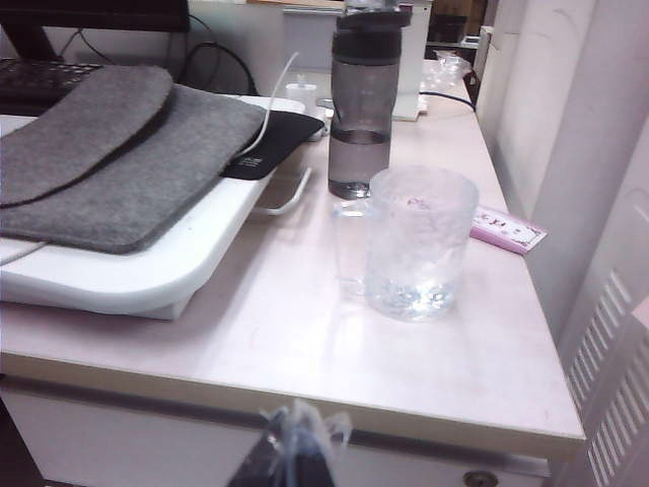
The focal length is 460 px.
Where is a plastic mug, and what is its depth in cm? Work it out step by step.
Location: (400, 259)
Opposite edges: (380, 312), (415, 166)
Size in the image = √((415 - 380)² + (312 - 166)²) = 150 px
Real size ≈ 11.6 cm
Distance = focal length · real size / size in the image = 460 · 11.6 / 150 = 35.6 cm
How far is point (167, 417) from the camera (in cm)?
34.7
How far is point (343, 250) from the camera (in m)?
0.441
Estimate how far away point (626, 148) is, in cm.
45.9
